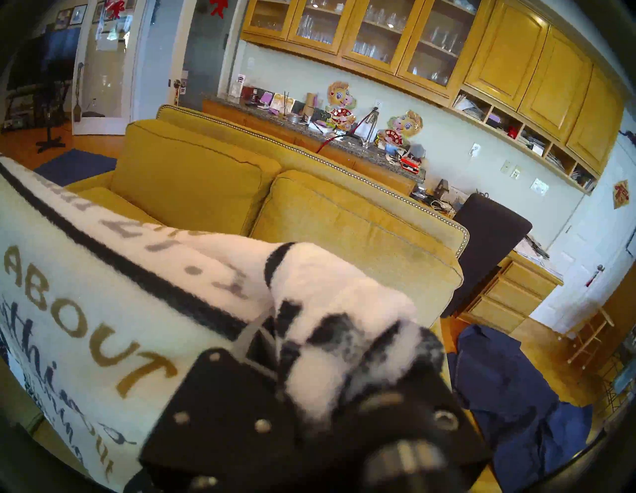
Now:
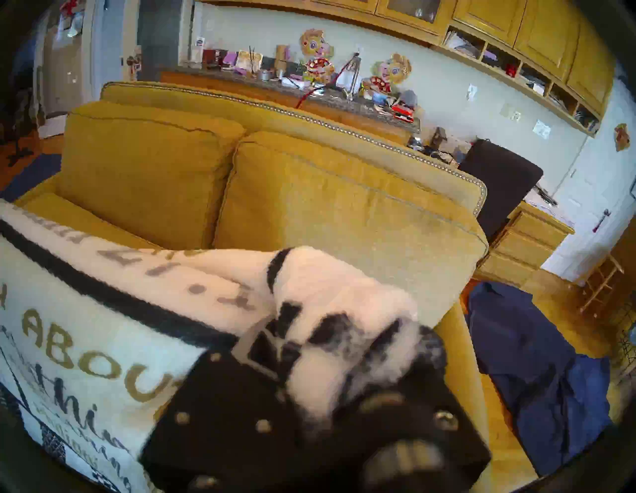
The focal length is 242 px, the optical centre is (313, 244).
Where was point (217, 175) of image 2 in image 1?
[255, 199]
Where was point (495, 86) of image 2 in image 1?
[497, 145]
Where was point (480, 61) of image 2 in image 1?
[485, 123]
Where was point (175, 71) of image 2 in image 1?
[217, 102]
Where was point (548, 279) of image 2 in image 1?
[538, 330]
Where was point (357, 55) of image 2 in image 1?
[376, 109]
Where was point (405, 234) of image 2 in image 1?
[395, 260]
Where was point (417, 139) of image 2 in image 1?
[421, 188]
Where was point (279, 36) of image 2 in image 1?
[309, 83]
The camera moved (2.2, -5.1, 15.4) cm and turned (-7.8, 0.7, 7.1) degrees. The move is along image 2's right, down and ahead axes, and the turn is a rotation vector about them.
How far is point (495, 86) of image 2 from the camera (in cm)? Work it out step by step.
In image 1: (497, 145)
Lens distortion: too large to triangulate
Estimated depth ≈ 148.2 cm
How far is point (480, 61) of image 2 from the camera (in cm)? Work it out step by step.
In image 1: (485, 123)
Lens distortion: too large to triangulate
Estimated depth ≈ 121.9 cm
